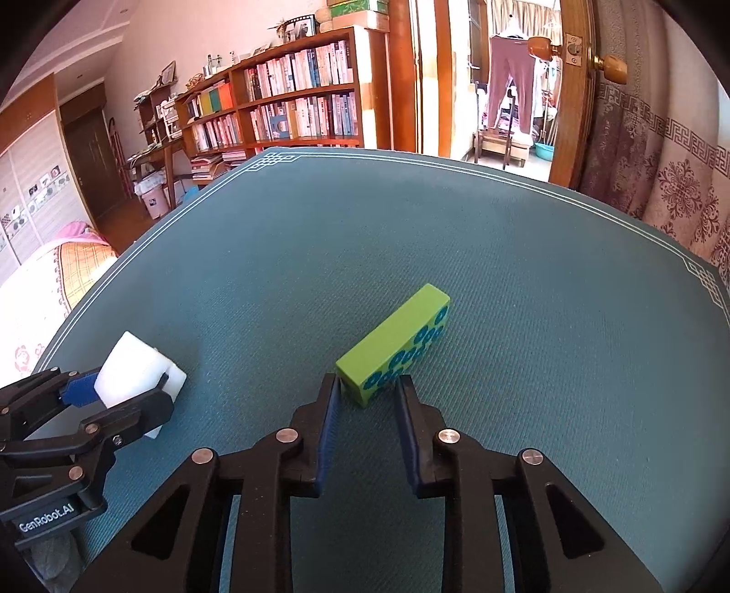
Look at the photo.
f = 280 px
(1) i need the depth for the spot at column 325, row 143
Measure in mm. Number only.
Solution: 1152
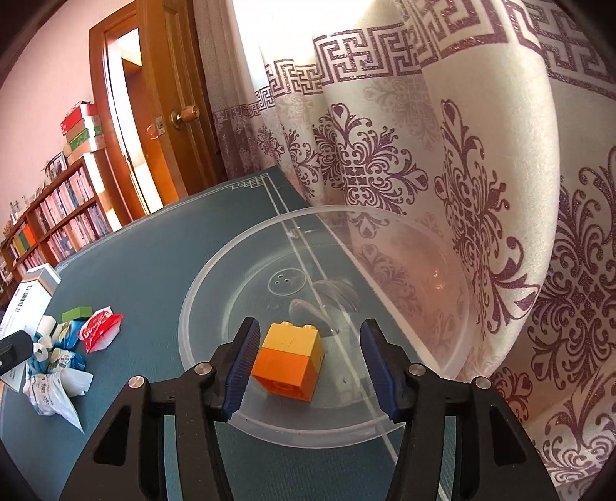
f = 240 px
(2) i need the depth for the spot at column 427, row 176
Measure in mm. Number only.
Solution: 175
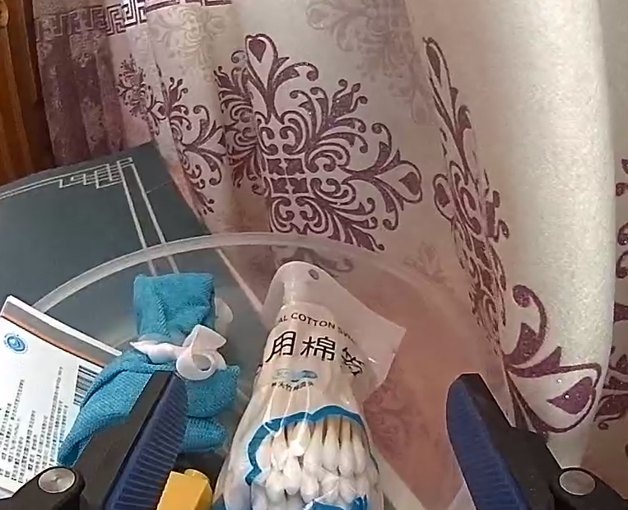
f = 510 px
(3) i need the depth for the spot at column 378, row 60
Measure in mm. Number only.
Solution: 215
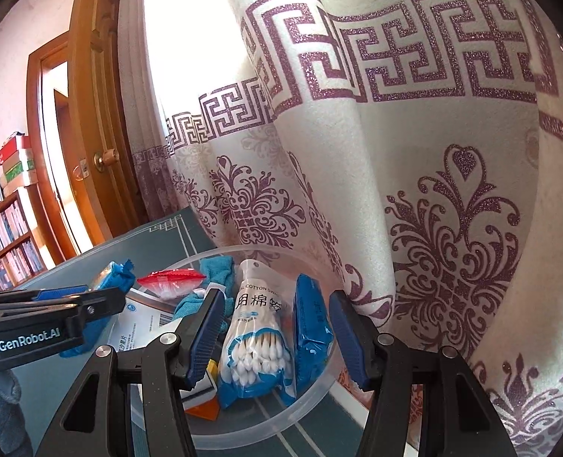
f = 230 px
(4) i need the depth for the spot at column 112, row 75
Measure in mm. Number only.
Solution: 615
